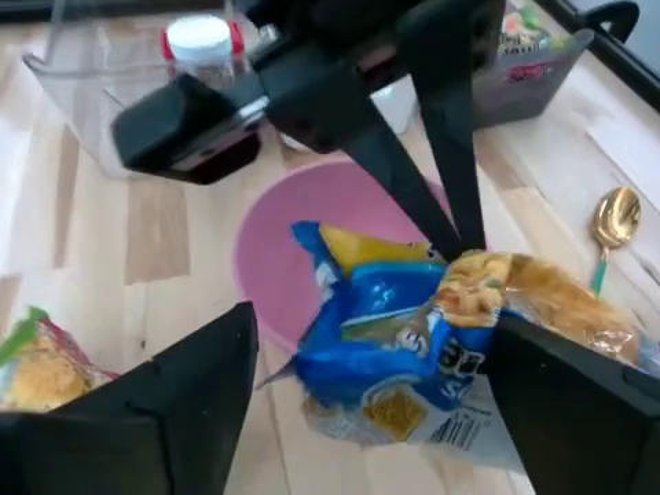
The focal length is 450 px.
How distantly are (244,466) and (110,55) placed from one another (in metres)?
0.46

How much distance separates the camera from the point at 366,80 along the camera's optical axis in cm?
15.2

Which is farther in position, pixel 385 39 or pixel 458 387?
pixel 385 39

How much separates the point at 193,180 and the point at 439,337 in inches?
5.01

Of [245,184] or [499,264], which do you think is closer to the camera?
[499,264]

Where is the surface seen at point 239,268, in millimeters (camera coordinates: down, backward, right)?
(12, -244, -49)

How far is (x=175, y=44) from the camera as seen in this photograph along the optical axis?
0.32m

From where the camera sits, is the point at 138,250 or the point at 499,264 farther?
the point at 138,250

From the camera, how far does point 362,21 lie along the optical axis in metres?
0.13

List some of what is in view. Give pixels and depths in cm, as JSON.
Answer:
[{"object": "pink bowl", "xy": [270, 250], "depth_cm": 27.7}]

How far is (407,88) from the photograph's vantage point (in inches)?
15.25

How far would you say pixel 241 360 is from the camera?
0.299ft

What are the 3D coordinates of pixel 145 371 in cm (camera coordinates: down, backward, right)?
(2.0, -7.0, -2.9)

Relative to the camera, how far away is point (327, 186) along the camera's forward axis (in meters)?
0.30

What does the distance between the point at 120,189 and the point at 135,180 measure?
0.047ft

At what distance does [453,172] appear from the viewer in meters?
0.14

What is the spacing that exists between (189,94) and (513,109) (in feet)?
1.24

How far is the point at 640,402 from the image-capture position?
62 mm
